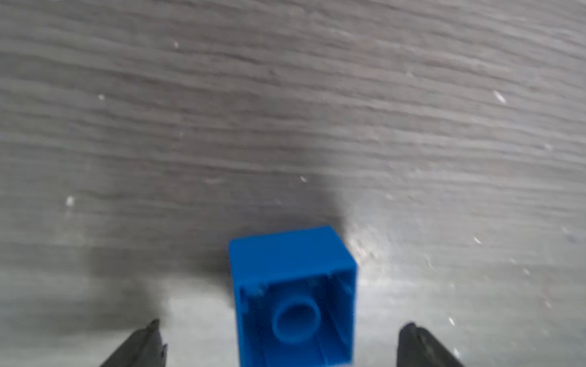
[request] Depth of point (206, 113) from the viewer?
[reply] Approx. 0.084m.
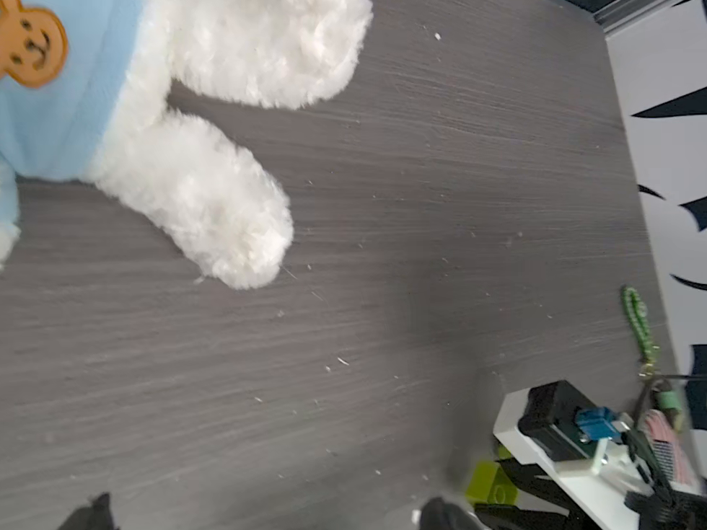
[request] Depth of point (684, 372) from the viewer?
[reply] Approx. 0.798m.
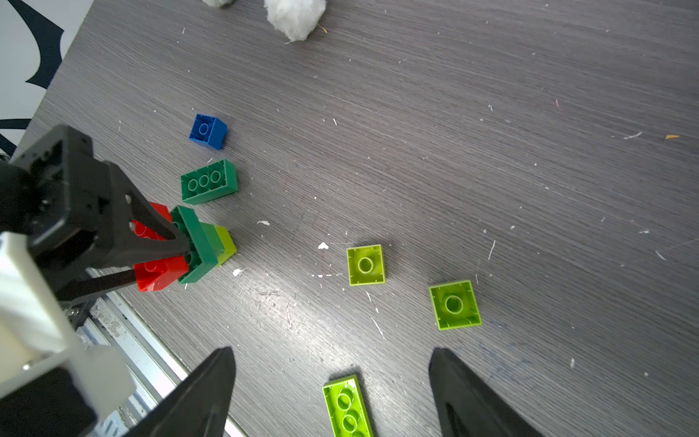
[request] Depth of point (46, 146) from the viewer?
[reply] Approx. 0.134m.
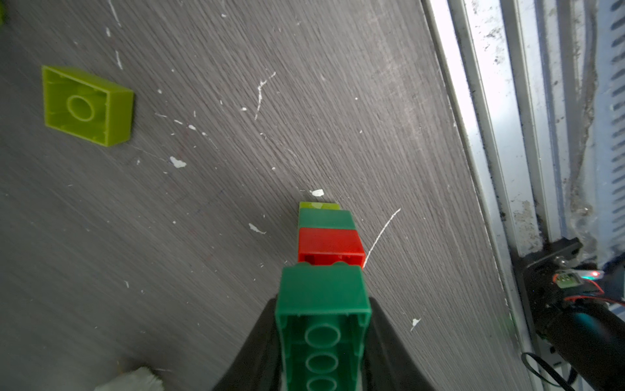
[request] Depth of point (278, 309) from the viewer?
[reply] Approx. 0.073m.
